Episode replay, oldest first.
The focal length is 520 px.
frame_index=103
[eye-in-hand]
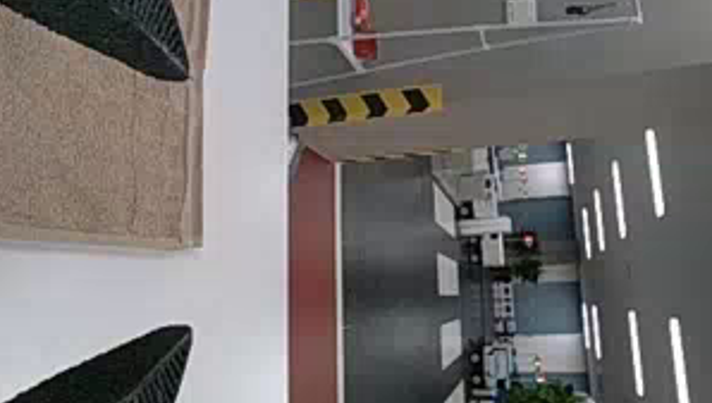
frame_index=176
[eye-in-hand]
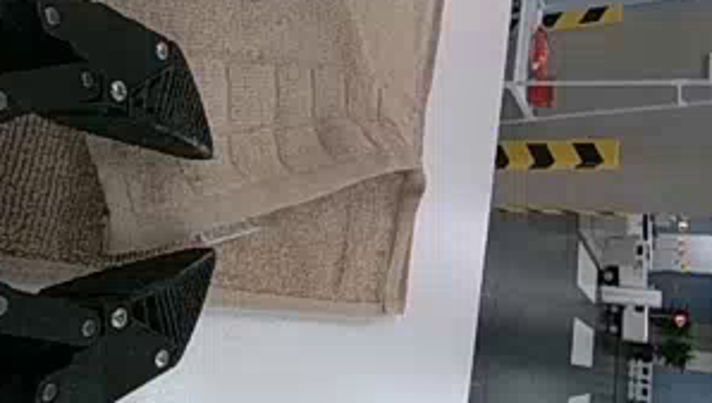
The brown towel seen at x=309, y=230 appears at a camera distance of 28 centimetres.
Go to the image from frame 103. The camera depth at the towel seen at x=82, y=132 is 36 centimetres.
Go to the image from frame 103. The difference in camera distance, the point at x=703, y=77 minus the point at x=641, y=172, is -472 centimetres.
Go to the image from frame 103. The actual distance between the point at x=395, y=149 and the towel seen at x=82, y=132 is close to 257 centimetres.
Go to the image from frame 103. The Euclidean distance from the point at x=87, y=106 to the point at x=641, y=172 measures 751 centimetres.
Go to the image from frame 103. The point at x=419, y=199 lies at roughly 590 centimetres from the camera.
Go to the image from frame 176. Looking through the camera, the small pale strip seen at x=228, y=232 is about 24 centimetres away.
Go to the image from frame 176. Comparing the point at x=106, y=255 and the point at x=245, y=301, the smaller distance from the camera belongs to the point at x=106, y=255.
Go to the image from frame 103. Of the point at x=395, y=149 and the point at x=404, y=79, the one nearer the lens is the point at x=404, y=79.
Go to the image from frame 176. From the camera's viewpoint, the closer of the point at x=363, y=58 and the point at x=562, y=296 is the point at x=363, y=58.
